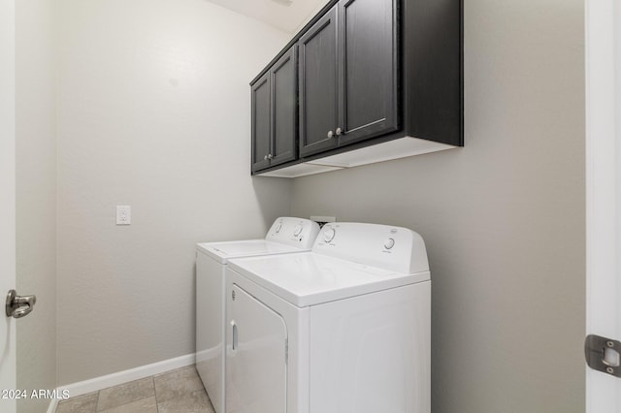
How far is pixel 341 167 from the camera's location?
72.7 inches

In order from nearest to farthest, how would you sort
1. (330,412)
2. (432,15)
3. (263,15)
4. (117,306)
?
(330,412) → (432,15) → (117,306) → (263,15)

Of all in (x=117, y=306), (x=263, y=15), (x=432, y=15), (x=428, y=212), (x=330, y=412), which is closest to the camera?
(x=330, y=412)

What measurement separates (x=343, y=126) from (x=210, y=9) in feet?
5.82

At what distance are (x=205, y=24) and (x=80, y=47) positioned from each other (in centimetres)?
87

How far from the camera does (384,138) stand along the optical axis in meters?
1.10

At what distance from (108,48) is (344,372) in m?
2.37

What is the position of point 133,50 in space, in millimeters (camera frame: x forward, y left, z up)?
(1911, 1240, 1091)

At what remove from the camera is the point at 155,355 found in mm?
1995

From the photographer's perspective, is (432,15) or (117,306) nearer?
(432,15)

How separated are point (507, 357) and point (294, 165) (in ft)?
4.59

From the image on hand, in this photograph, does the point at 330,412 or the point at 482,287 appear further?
the point at 482,287

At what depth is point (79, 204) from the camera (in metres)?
1.76

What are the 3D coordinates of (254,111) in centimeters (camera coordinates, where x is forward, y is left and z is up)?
(227, 46, 79)

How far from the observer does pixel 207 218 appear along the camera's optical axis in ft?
7.14

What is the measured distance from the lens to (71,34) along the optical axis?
173 cm

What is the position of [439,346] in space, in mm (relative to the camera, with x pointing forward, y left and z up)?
(1271, -599, -653)

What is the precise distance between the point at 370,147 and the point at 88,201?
5.97 ft

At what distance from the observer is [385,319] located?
1.01 m

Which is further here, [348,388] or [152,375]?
[152,375]

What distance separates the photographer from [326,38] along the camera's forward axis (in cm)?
140

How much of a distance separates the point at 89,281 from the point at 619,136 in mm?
2487

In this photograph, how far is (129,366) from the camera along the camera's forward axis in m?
1.91
